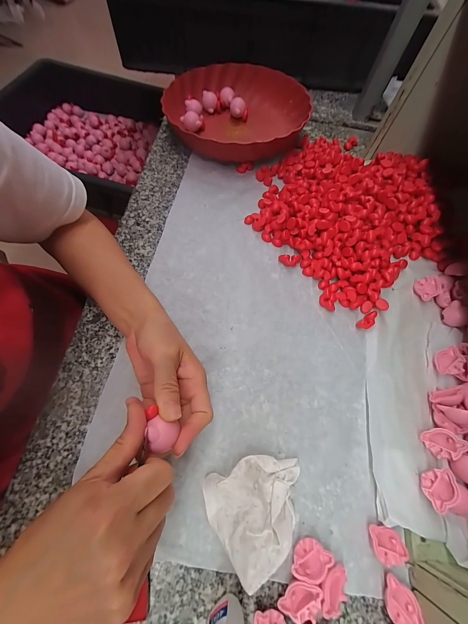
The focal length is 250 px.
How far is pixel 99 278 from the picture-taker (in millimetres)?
276

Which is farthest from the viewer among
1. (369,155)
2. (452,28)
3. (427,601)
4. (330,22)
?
(330,22)

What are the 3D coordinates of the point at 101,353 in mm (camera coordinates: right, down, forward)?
(-155, 49, 295)

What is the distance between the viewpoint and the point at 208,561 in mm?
229

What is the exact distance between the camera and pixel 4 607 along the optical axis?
0.137 m

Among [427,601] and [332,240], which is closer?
[427,601]

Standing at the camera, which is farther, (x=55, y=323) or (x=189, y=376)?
(x=55, y=323)

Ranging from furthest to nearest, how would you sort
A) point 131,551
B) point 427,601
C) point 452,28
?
1. point 452,28
2. point 427,601
3. point 131,551

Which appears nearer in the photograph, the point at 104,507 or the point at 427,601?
the point at 104,507

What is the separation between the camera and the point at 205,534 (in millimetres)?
237

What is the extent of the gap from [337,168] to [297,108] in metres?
0.171

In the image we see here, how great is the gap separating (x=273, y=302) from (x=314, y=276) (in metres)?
0.074

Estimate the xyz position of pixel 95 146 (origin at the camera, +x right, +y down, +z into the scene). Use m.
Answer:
(-0.403, -0.483, 0.730)

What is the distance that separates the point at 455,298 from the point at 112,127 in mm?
990

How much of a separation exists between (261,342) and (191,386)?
0.385ft

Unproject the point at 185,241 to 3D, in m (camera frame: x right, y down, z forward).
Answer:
(-0.071, -0.102, 0.364)

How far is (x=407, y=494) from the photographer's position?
0.247 meters

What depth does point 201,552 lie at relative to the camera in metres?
0.231

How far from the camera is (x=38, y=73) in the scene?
2.594 feet

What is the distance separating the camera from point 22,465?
0.246 metres

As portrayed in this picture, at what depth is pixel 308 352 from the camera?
30.9 centimetres

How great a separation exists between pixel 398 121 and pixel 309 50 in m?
0.428

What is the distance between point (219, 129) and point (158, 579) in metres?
0.632
